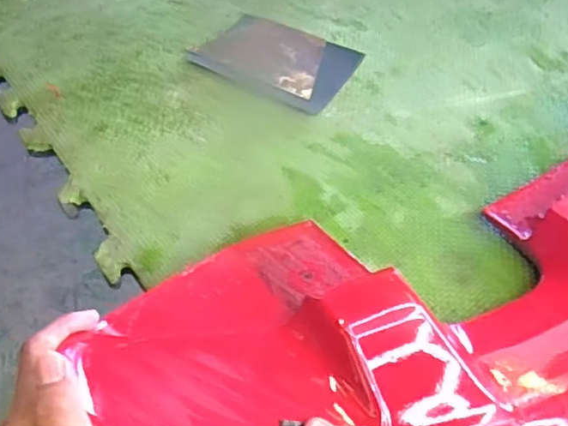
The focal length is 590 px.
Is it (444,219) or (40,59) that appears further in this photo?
(40,59)

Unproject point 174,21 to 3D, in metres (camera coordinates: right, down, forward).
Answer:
(-0.127, -0.223, 0.687)

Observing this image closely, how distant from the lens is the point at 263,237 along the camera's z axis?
0.474 meters

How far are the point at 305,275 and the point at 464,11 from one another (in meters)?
0.415

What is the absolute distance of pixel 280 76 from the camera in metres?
0.609

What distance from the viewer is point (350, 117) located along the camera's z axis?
1.893 ft

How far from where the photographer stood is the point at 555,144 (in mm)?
568

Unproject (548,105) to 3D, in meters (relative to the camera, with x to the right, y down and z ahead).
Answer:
(0.268, -0.109, 0.598)

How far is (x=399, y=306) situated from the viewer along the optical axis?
38.8 cm

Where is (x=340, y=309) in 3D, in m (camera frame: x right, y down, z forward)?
(0.036, 0.062, 0.379)

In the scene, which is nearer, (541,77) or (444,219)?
(444,219)

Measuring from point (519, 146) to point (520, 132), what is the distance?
2.0cm

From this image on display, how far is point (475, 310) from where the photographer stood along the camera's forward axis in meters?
0.453

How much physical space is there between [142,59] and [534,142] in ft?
1.338

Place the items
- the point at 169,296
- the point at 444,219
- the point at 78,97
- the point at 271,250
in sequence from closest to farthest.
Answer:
1. the point at 169,296
2. the point at 271,250
3. the point at 444,219
4. the point at 78,97

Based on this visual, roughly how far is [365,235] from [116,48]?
355mm

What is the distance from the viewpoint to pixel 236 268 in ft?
1.469

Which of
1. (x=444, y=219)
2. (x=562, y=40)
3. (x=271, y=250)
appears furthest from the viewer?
(x=562, y=40)

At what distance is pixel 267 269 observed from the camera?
450 mm

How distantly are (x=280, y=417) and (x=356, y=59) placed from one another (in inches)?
16.15

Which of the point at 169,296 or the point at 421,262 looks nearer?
the point at 169,296

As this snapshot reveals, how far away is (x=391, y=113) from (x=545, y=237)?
0.662ft

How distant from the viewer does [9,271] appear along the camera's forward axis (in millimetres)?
1548
